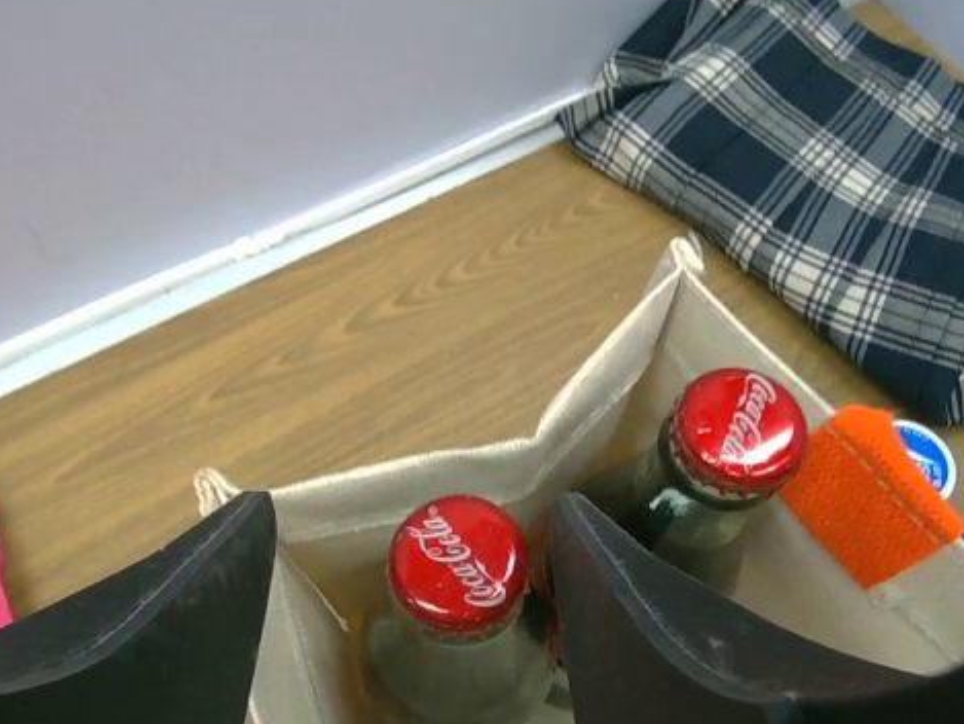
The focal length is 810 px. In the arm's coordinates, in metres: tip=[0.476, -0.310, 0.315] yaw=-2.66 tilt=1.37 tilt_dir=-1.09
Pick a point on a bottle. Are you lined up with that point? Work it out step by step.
Bottle: pixel (455, 667)
Where the gripper would land if lowered vertically: (412, 523)
Error right in the image ≈ 0.008 m
Error up in the image ≈ -0.014 m
Image right, in the arm's axes = (cos(yaw), sin(yaw)) = (cos(-2.66), sin(-2.66)) = (-0.886, -0.463)
Image up, in the arm's axes = (-sin(yaw), cos(yaw)) = (0.463, -0.886)
Move = error right · image right + error up · image up = 0.008 · (-0.886, -0.463) + (-0.014) · (0.463, -0.886) = (-0.014, 0.009) m
New position = tip + move = (0.476, -0.310) + (-0.014, 0.009) = (0.462, -0.301) m
Distance to move = √((-0.014)² + 0.009²) = 0.017 m
Lined up (within 0.02 m)? 0.017 < 0.02, so yes
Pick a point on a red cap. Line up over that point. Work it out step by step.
Red cap: pixel (461, 550)
Where the gripper would land if lowered vertically: (412, 523)
Error right in the image ≈ 0.009 m
Error up in the image ≈ -0.006 m
Image right, in the arm's axes = (cos(yaw), sin(yaw)) = (cos(-2.66), sin(-2.66)) = (-0.886, -0.463)
Image up, in the arm's axes = (-sin(yaw), cos(yaw)) = (0.463, -0.886)
Move = error right · image right + error up · image up = 0.009 · (-0.886, -0.463) + (-0.006) · (0.463, -0.886) = (-0.011, 0.001) m
New position = tip + move = (0.476, -0.310) + (-0.011, 0.001) = (0.465, -0.309) m
Distance to move = √((-0.011)² + 0.001²) = 0.011 m
Lined up before moving (within 0.02 m)? 0.011 < 0.02, so yes
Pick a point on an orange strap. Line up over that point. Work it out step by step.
Orange strap: pixel (858, 494)
Where the gripper would land if lowered vertically: (412, 523)
Error right in the image ≈ 0.108 m
Error up in the image ≈ 0.020 m
Image right, in the arm's axes = (cos(yaw), sin(yaw)) = (cos(-2.66), sin(-2.66)) = (-0.886, -0.463)
Image up, in the arm's axes = (-sin(yaw), cos(yaw)) = (0.463, -0.886)
Move = error right · image right + error up · image up = 0.108 · (-0.886, -0.463) + 0.020 · (0.463, -0.886) = (-0.086, -0.068) m
New position = tip + move = (0.476, -0.310) + (-0.086, -0.068) = (0.390, -0.378) m
Distance to move = √((-0.086)² + (-0.068)²) = 0.110 m
Lined up before moving (within 0.02 m)? 0.110 ≥ 0.02, so no
